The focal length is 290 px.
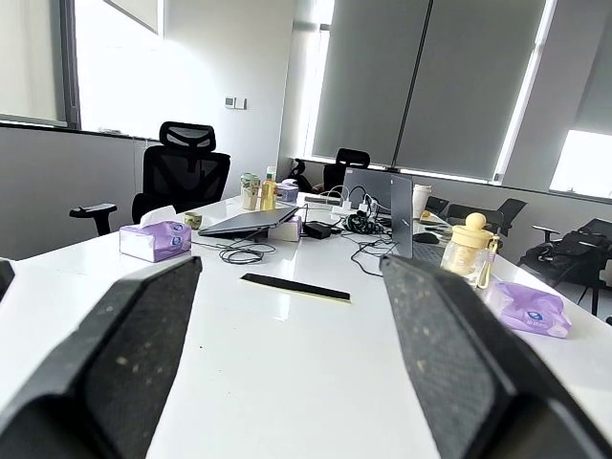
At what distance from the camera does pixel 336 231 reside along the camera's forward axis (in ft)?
3.36

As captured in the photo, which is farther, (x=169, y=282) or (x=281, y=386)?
(x=281, y=386)

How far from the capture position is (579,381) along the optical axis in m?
0.41

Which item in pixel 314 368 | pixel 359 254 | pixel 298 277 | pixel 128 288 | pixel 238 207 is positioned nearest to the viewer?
pixel 128 288

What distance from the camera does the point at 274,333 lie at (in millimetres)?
424

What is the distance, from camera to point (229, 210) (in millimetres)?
1142

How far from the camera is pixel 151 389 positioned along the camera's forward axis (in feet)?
0.24

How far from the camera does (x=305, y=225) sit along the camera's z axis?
3.152 ft

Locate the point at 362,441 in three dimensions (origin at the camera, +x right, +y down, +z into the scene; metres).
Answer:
(0.063, 0.186, 0.277)

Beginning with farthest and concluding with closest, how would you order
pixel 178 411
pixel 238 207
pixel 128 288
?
pixel 238 207 > pixel 178 411 > pixel 128 288

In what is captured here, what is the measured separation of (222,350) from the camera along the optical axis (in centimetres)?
37.4

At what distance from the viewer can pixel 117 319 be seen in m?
0.06

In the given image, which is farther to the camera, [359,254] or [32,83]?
[32,83]

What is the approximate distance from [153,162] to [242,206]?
28.62 inches

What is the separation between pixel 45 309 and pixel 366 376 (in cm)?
44.4

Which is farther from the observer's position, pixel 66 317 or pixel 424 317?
pixel 66 317

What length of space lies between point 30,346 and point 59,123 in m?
1.69

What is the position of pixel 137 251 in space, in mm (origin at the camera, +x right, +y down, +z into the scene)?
(-329, 10, 601)

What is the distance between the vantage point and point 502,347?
5.5cm

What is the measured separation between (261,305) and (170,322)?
0.42 meters

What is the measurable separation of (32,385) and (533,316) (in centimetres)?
68.6

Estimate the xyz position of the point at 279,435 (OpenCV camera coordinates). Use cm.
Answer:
(-1.6, 17.7, 27.1)

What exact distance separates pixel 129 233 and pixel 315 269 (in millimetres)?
405
